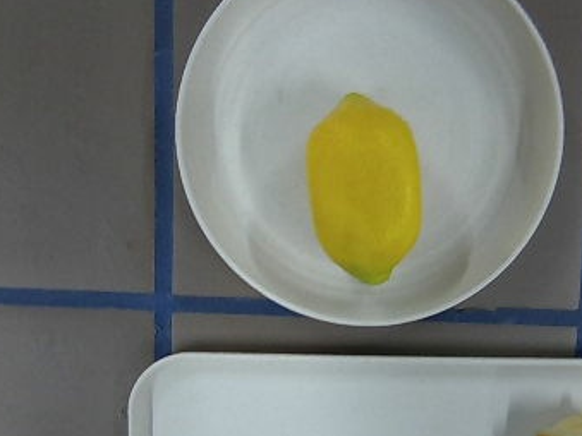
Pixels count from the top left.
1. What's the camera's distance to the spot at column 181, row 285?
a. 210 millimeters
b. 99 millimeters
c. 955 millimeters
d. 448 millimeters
d
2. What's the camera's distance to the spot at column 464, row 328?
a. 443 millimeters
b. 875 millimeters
a
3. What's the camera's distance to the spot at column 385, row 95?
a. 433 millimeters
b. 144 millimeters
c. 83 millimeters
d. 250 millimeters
a
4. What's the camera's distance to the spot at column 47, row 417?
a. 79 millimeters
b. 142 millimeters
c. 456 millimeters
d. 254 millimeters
c
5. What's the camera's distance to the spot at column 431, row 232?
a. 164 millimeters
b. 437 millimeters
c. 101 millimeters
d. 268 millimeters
b
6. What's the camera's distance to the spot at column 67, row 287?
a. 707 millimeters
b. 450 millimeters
b
